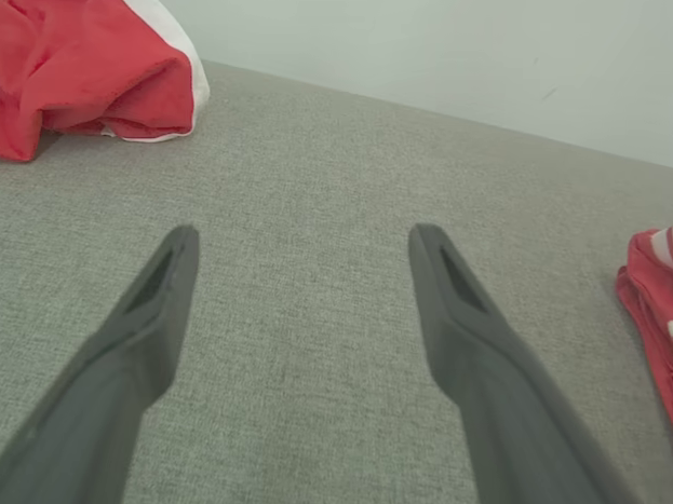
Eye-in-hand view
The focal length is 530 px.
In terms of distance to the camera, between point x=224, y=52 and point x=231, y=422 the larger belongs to point x=224, y=52.
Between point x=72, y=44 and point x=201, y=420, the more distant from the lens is point x=72, y=44.
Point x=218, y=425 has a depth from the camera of 18.6 cm.
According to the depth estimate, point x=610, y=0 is 57.1 cm from the camera.
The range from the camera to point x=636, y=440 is 22.3 cm.
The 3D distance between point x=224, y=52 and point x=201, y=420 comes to 52.9 cm.
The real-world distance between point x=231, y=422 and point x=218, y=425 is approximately 0.5 cm.
